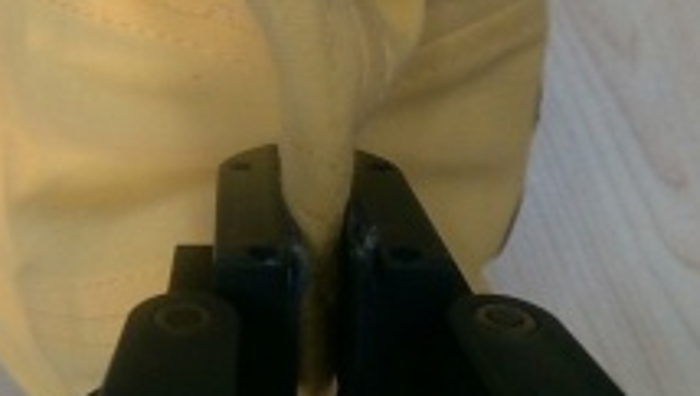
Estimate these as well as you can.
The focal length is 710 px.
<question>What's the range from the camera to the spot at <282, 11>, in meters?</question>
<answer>Close to 0.084 meters.</answer>
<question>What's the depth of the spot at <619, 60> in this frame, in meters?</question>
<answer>It's about 0.240 meters away.</answer>
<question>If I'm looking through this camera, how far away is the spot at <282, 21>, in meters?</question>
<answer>The camera is 0.084 meters from the spot at <282, 21>.</answer>
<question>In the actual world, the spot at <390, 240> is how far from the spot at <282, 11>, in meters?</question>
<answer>Best guess: 0.030 meters.</answer>
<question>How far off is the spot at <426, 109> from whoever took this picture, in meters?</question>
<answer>Maybe 0.146 meters.</answer>
